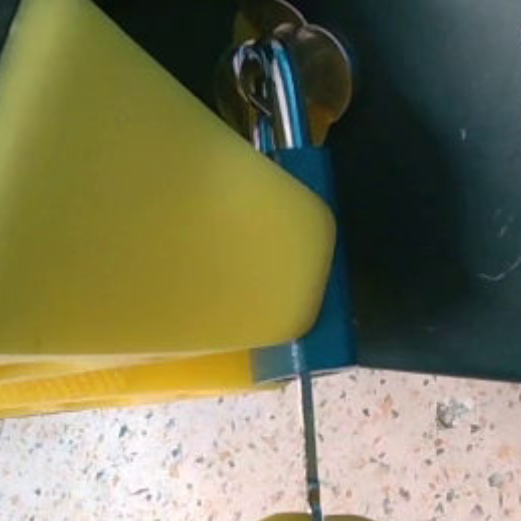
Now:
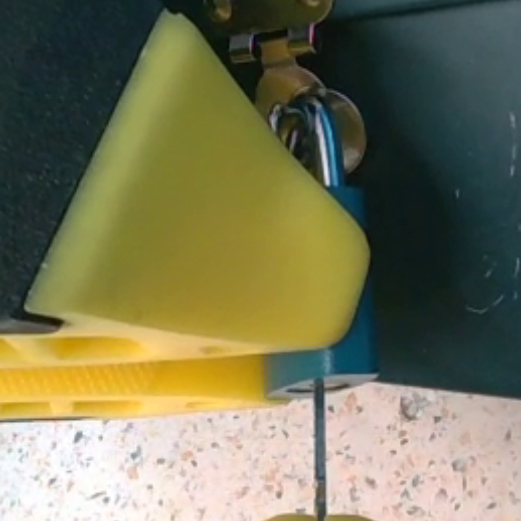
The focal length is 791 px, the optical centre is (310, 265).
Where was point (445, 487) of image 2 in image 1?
[481, 503]
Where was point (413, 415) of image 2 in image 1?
[449, 423]
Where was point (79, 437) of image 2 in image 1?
[124, 431]
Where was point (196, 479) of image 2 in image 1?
[233, 481]
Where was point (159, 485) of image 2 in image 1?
[198, 485]
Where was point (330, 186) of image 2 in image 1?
moved
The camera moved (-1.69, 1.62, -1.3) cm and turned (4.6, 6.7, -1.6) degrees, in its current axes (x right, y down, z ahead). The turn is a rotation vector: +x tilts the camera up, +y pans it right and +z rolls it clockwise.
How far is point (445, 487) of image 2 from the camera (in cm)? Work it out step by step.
Same point in image 1: (481, 503)
Lens distortion: small
Without the rotation = (481, 503) rotated by (-4.6, -6.7, 1.6) degrees = (382, 573)
Parallax in y = 573 - 487 = 86 px
Pixels from centre = 573 - 265 = 308 px
Depth = (focal length * move down - pixels from centre * move ahead) / parallax = (791 * 1.62 - 308 * (-1.3)) / 86 = (1281.42 - (-400.4)) / 86 = 1681.82 / 86 = 19.6 cm
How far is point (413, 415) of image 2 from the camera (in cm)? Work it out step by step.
Same point in image 1: (449, 423)
Lens distortion: small
Without the rotation = (449, 423) rotated by (-4.6, -6.7, 1.6) degrees = (352, 490)
Parallax in y = 490 - 415 = 75 px
Pixels from centre = 490 - 265 = 225 px
Depth = (focal length * move down - pixels from centre * move ahead) / parallax = (791 * 1.62 - 225 * (-1.3)) / 75 = (1281.42 - (-292.5)) / 75 = 1573.92 / 75 = 21.0 cm
